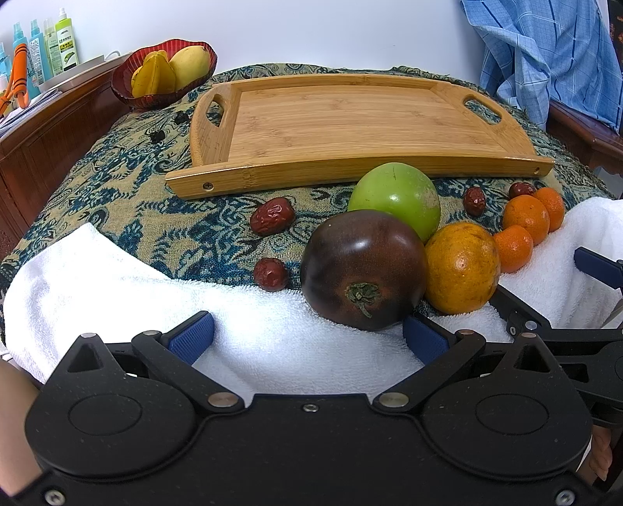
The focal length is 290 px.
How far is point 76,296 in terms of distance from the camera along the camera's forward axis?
0.487 feet

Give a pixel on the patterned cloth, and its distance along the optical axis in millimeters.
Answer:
[116, 202], 227 millimeters

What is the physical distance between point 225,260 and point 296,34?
69.0 centimetres

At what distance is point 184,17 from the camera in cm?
51.4

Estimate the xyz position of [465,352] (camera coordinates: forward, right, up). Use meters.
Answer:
(0.077, 0.048, -0.034)

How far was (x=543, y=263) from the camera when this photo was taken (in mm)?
157

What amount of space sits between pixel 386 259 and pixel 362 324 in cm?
3.7

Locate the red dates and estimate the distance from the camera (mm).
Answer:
(272, 216), 183 mm

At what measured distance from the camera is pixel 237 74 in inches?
18.12

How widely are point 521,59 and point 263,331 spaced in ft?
2.610

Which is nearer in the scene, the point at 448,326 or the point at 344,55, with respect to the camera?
the point at 448,326

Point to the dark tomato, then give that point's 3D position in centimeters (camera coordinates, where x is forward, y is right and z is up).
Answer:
(361, 268), at (12.6, 2.2, -1.0)

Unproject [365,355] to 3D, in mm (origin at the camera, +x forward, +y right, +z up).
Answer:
(135, 27, -55)

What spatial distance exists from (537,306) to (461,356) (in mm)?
115

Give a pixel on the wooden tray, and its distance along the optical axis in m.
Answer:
(350, 116), 0.303 m

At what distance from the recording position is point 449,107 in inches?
13.71

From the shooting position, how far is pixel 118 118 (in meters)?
0.485

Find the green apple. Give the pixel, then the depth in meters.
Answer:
(395,198), 0.153 meters

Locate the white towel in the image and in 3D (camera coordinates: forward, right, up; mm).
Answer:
(116, 280), at (160, -128, -24)

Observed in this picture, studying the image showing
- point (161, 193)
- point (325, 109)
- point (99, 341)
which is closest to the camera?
point (99, 341)

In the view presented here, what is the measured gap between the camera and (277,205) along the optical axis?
0.184 meters

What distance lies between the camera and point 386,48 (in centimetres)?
64.1

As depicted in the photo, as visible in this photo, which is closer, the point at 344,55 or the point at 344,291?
the point at 344,291
